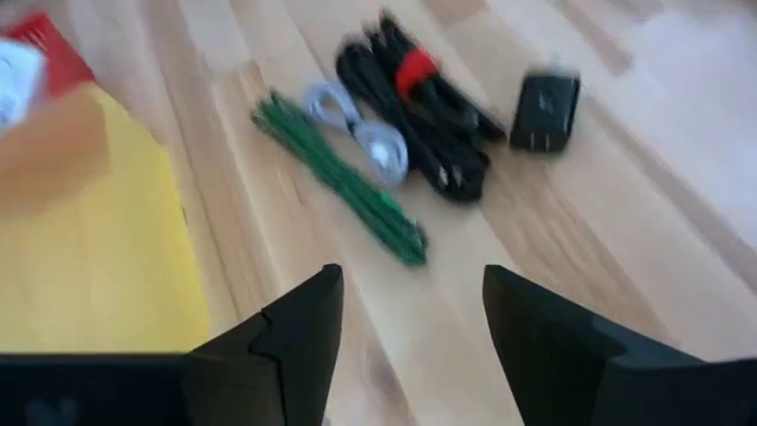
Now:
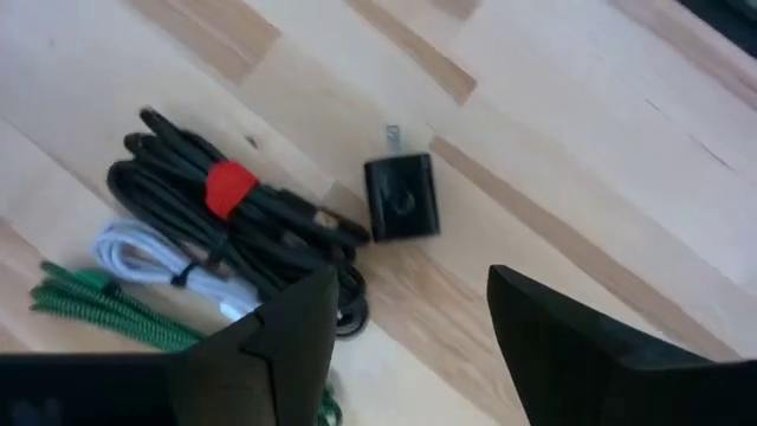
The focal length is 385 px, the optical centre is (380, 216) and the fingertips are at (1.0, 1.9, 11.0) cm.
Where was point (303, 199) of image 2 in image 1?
[463, 98]
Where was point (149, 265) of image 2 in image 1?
[333, 115]
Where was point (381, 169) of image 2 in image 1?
[537, 81]
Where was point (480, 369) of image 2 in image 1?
[561, 281]
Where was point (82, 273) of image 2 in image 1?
[290, 108]
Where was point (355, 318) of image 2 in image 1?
[465, 194]
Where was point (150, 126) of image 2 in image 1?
[382, 26]
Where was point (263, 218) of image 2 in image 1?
[429, 96]
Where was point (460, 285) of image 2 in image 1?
[569, 208]
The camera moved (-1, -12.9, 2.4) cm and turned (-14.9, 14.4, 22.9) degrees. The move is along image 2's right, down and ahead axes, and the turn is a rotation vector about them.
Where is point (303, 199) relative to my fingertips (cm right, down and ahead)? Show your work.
Same point in image 1: (463, 98)
Lens distortion: small
Corrected for the turn = (463, 98) rotated by (14.9, -14.4, -22.9) degrees = (291, -27)
Shift in y = -27 - 199 = -226 px
Pixels from centre = -27 - 216 = -243 px
Depth = (focal length * move down - pixels from centre * move ahead) / shift = (385 * (-12.9) - (-243) * 2.4) / (-226) = (-4966.5 - (-583.2)) / (-226) = -4383.3 / (-226) = 19.4 cm
Right of the camera = (x - centre x) * depth / focal length = (303 - 380) * 19.4 / 385 = -3.9 cm
Down from the camera = (y - centre y) * depth / focal length = (199 - 216) * 19.4 / 385 = -0.9 cm
Offset = (right, down, depth) - fingertips = (-3.9, -0.9, 19.4) - (1.0, 1.9, 11.0) = (-4.9, -2.8, 8.4) cm
Between the fingers? no
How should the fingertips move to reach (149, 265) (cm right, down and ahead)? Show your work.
Same point in image 1: (333, 115)
Lens distortion: small
Corrected for the turn = (333, 115) rotated by (14.9, -14.4, -22.9) degrees = (154, 40)
Shift in y = 40 - 265 = -225 px
Pixels from centre = 40 - 216 = -176 px
Depth = (focal length * move down - pixels from centre * move ahead) / shift = (385 * (-12.9) - (-176) * 2.4) / (-225) = (-4966.5 - (-422.4)) / (-225) = -4544.1 / (-225) = 20.2 cm
Right of the camera: about -12.3 cm
Down from the camera: about 2.6 cm
Offset = (right, down, depth) - fingertips = (-12.3, 2.6, 20.2) - (1.0, 1.9, 11.0) = (-13.3, 0.7, 9.2) cm
Between the fingers? no
